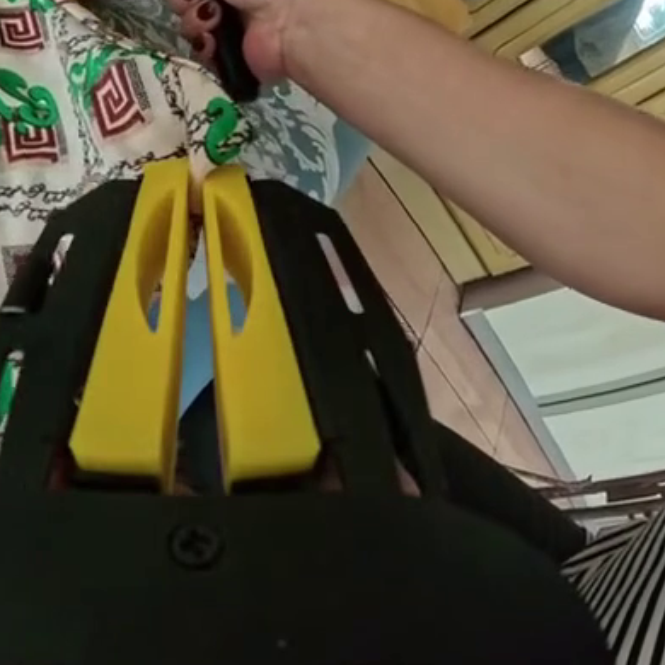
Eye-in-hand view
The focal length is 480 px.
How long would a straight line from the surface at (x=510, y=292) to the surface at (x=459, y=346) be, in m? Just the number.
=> 0.32
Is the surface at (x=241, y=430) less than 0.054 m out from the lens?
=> no
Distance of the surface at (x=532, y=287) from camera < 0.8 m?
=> no
